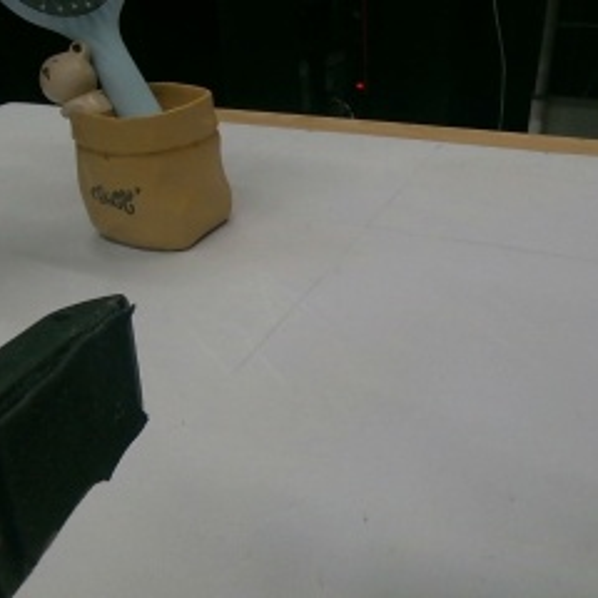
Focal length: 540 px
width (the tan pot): 7.7 cm.
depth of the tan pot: 28.3 cm.
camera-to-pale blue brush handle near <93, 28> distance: 27.2 cm.
